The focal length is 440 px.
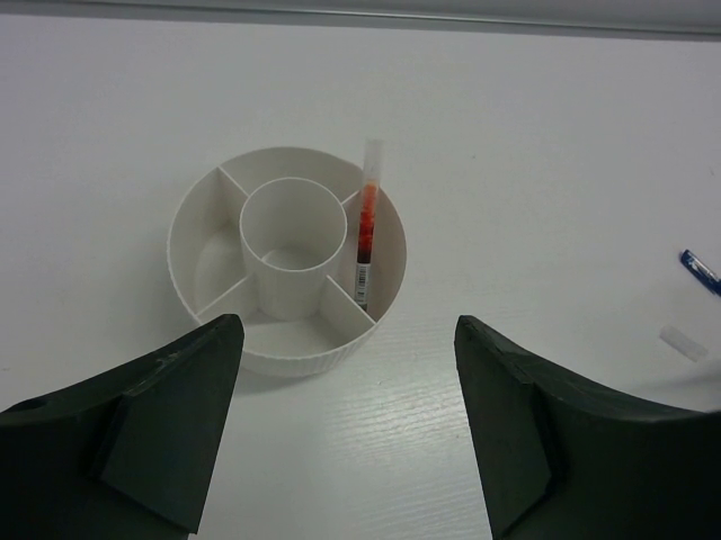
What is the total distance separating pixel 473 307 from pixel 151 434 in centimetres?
32.2

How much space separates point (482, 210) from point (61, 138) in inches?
15.10

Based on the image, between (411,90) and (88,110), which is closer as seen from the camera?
(88,110)

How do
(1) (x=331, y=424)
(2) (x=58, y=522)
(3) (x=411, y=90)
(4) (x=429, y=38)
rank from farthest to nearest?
(4) (x=429, y=38), (3) (x=411, y=90), (1) (x=331, y=424), (2) (x=58, y=522)

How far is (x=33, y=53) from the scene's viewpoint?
40.8cm

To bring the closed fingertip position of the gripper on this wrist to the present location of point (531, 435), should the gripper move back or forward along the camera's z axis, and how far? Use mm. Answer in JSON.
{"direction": "back", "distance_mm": 68}

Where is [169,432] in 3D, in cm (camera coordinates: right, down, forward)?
(-4.3, 3.5, 9.6)

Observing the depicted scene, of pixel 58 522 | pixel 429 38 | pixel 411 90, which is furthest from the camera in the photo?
pixel 429 38

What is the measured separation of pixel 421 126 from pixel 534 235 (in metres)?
0.158

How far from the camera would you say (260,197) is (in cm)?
25.8

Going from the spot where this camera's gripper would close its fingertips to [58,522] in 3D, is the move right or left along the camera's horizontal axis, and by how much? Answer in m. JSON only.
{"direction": "left", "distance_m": 0.041}

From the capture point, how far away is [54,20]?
0.428 metres

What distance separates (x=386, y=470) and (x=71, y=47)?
0.478 metres

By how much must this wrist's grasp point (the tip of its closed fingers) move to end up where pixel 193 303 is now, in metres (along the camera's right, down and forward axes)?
(-0.101, 0.001, 0.127)

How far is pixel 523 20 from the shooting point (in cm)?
57.0

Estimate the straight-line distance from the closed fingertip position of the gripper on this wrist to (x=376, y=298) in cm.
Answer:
16.3

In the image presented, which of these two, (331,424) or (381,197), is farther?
(331,424)

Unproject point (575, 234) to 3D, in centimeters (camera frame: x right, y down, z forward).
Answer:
(20.9, -4.1, 43.2)

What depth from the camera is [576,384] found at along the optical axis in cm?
8.6

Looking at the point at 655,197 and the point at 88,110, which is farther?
the point at 655,197

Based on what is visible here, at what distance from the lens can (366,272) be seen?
304mm

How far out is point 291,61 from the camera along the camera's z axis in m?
0.458

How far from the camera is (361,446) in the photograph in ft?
1.047

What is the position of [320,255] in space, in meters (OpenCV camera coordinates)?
(-0.030, -0.014, 0.313)

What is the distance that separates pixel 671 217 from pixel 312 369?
0.422 m

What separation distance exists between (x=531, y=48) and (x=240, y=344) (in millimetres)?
547

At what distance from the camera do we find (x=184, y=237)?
0.284 metres
